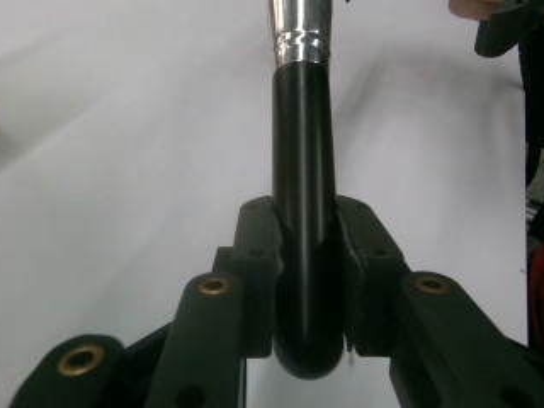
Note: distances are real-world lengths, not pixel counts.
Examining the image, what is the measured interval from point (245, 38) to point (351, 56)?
3.80 inches

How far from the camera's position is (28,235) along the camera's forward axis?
167 mm

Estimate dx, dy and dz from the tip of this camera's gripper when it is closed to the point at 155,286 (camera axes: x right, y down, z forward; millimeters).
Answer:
(-59, 29, 47)

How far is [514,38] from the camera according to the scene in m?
0.17

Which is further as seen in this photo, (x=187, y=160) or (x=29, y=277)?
(x=187, y=160)

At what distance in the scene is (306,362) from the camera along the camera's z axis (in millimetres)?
81

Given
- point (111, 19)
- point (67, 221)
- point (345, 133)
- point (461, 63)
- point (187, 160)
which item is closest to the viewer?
point (67, 221)

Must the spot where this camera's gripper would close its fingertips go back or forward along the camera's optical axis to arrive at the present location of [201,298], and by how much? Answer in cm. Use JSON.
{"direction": "back", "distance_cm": 4.8}

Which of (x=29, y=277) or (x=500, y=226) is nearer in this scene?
(x=29, y=277)

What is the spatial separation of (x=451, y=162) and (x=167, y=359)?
251 mm

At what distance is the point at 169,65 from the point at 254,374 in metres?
0.23

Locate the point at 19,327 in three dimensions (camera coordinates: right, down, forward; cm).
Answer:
(-9.8, 4.8, 14.1)

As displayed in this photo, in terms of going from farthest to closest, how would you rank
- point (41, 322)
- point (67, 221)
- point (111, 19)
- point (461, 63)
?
point (461, 63) > point (111, 19) > point (67, 221) > point (41, 322)

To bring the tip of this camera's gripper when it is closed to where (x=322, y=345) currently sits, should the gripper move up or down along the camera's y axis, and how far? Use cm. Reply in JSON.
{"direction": "down", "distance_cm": 2.3}

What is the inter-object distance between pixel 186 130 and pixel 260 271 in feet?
0.59

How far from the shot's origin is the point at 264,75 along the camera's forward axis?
11.39 inches

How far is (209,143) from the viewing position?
0.23m

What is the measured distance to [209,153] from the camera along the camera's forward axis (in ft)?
0.73

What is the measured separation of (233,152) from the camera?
0.741ft

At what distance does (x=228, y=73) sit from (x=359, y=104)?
0.339ft

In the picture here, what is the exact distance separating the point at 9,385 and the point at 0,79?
0.20 meters

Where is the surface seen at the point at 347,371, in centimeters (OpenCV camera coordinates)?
(3.1, 6.9, 15.1)

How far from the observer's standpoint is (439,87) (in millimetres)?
323

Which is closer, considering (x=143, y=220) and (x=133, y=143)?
(x=143, y=220)

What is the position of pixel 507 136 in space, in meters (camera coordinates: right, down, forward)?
(0.184, -0.053, 0.289)

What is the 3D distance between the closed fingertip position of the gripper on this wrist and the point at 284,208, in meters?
0.03

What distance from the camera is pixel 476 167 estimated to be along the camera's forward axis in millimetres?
256
